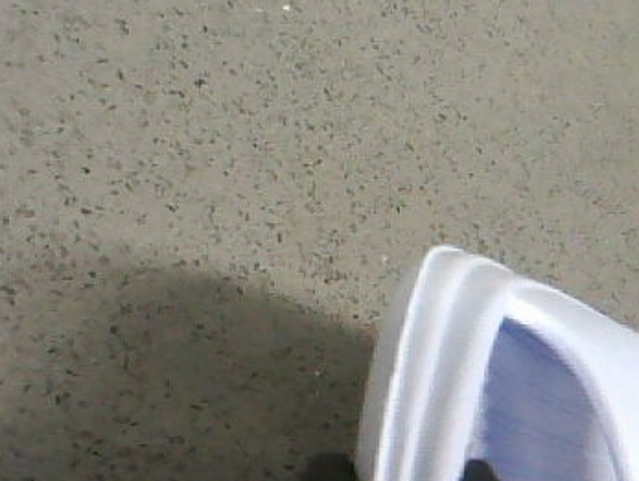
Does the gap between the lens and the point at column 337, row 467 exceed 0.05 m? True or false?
True.
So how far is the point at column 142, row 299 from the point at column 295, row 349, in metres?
Looks like 0.049 m.
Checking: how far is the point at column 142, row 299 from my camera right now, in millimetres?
Roughly 238 mm.
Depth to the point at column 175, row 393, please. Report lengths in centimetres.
It's 23.4 cm away.
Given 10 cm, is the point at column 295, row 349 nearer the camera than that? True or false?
False.
